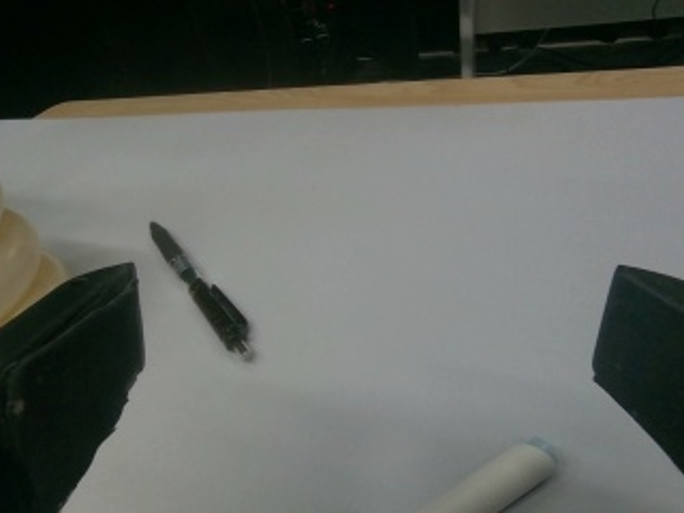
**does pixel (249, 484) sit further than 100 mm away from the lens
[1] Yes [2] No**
1

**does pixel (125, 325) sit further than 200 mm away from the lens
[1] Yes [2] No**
2

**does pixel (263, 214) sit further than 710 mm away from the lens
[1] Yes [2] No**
2

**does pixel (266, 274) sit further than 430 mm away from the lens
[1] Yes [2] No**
2

